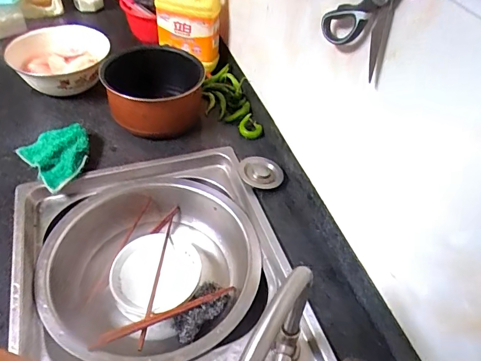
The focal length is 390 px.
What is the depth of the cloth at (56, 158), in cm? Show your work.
Edge pixels: (31, 166), (82, 126)
Physical span ≈ 12.2 cm
Apparent span = √((82 - 31)² + (166 - 126)²) = 65 px
Distance = focal length × physical span / apparent span = 390 × 12.2 / 65 = 73.2 cm
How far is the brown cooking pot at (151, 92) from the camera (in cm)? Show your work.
Edge pixels: (99, 78), (205, 78)
Physical span ≈ 22.9 cm
Apparent span = 205 - 99 = 106 px
Distance = focal length × physical span / apparent span = 390 × 22.9 / 106 = 84.3 cm
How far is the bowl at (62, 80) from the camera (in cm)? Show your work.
Edge pixels: (3, 59), (110, 44)
Physical span ≈ 24.6 cm
Apparent span = √((110 - 3)² + (59 - 44)²) = 108 px
Distance = focal length × physical span / apparent span = 390 × 24.6 / 108 = 88.8 cm
